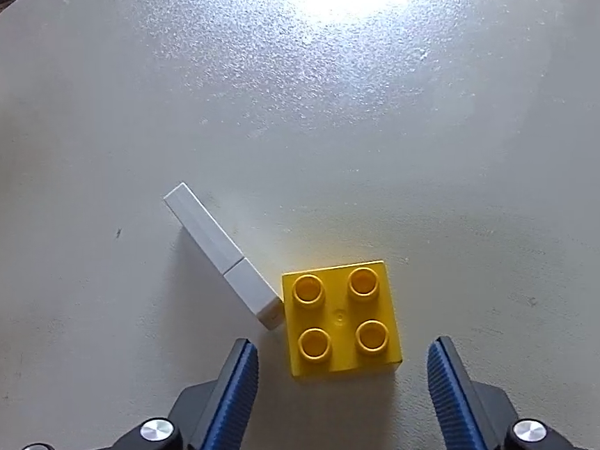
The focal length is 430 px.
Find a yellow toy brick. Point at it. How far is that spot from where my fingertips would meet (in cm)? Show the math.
Where the fingertips would meet: pixel (343, 362), depth ≈ 12.9 cm
Yellow toy brick: pixel (342, 325), depth ≈ 11.8 cm
Ahead = object depth - fingertip depth = 11.8 - 12.9 = -1.1 cm
Right of the fingertips ≈ -0.1 cm
Down from the fingertips ≈ -1.4 cm
Total distance = √(ahead² + right² + down²) = √((-1.1)² + (-0.1)² + (-1.4)²) = 1.8 cm
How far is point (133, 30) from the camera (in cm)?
21.2
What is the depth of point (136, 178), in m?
0.17
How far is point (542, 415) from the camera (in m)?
0.12
